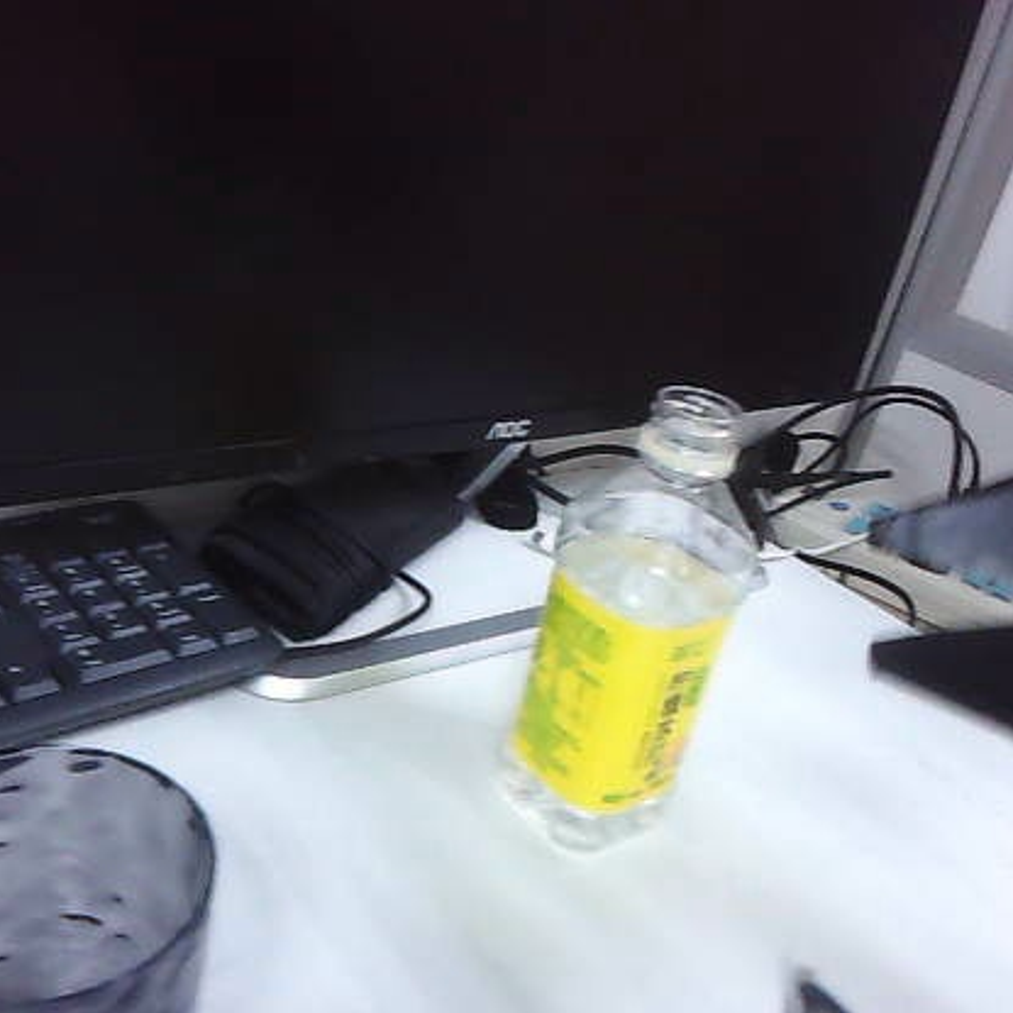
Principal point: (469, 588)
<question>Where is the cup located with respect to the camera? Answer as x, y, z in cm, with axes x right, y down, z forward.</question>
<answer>-11.1, 7.6, 27.8</answer>
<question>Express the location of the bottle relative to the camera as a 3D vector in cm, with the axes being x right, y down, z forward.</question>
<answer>6.0, -1.2, 35.0</answer>
